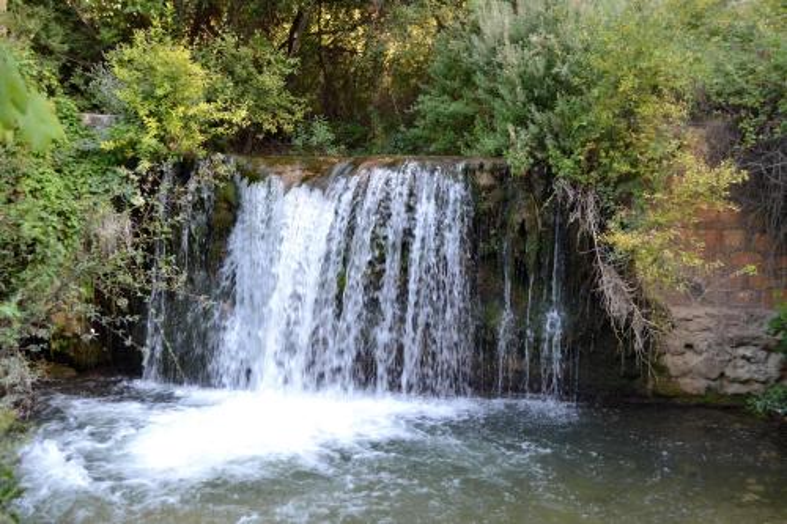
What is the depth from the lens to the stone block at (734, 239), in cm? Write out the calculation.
Edges: (723, 238), (744, 238)
Real size across the line of sight ≈ 20.6 cm
Size in pixels = 744 − 723 = 21 px
Focal length ≈ 700 px
Depth = focal length × real size ÷ size in pixels = 700 × 20.6 ÷ 21 = 686.7 cm
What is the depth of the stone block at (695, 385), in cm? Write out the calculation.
Edges: (675, 381), (714, 383)
Real size across the line of sight ≈ 37.5 cm
Size in pixels = √((714 − 675)² + (383 − 381)²) = 39 px
Depth = focal length × real size ÷ size in pixels = 700 × 37.5 ÷ 39 = 673.1 cm
